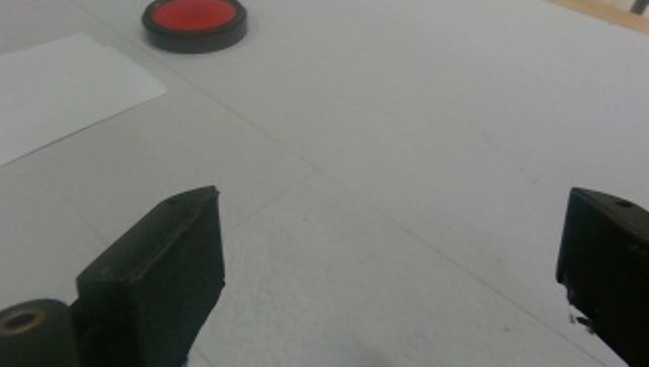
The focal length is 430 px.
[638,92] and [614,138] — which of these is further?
[638,92]

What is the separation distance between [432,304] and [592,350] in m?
0.06

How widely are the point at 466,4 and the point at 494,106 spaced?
0.15 meters

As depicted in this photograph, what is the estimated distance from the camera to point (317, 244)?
17.9 cm

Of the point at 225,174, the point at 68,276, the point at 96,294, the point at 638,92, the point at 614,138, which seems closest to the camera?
the point at 96,294

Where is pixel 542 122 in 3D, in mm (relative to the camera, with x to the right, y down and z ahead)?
(126, -35, 241)

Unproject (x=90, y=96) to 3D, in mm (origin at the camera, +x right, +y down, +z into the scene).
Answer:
(-130, -48, 249)

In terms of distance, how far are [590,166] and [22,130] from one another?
0.29 meters

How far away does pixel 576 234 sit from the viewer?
88 mm

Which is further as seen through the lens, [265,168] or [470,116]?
[470,116]

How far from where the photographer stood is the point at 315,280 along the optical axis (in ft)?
0.55

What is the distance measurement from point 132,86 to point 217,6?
91 millimetres

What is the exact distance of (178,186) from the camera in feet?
0.66

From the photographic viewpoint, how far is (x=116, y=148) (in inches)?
8.62

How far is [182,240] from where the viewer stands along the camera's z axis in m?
0.08

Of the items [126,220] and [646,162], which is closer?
[126,220]

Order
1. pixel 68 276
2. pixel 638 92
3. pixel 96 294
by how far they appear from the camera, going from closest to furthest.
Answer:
pixel 96 294
pixel 68 276
pixel 638 92

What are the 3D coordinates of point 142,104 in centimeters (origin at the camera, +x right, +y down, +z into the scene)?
(-10.0, -4.3, 24.5)

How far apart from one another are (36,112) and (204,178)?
0.11 m

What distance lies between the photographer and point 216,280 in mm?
92

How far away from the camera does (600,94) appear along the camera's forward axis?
0.864 ft

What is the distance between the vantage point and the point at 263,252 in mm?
176
